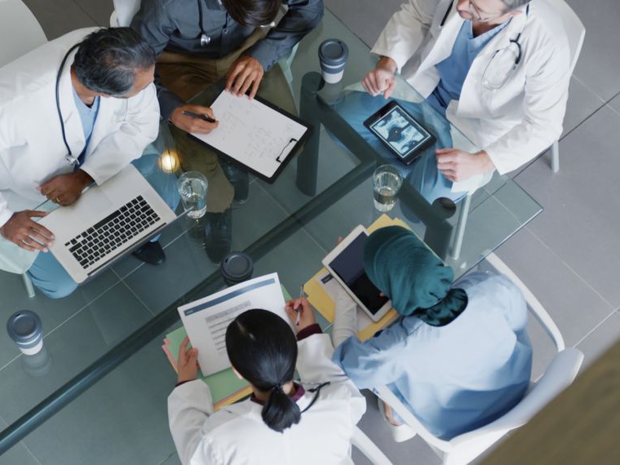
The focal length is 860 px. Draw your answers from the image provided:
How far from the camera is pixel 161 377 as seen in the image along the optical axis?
231cm

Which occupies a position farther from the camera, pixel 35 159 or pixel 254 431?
pixel 35 159

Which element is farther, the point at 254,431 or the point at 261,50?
the point at 261,50

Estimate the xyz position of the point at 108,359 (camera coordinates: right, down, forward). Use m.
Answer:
(-0.54, 0.34, 2.28)

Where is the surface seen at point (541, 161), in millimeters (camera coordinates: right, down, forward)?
(920, -281, 3403)

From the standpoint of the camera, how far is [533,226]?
3288 mm

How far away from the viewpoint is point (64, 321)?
7.50 feet

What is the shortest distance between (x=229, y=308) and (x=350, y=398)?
39cm

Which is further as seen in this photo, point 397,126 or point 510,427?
point 397,126

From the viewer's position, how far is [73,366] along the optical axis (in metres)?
2.26

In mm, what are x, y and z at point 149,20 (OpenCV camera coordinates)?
(-486, -642, 2600)

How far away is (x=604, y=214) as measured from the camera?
332 centimetres

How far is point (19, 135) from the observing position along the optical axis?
2.31 m

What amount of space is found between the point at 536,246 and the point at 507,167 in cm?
80

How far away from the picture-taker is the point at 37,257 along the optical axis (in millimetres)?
2327

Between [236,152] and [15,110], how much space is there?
603mm

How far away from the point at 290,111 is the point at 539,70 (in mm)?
746

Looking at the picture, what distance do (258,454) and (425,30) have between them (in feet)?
4.91

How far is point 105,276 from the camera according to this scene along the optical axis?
7.65ft

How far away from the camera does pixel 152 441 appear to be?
2.35 metres

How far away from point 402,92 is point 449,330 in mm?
892
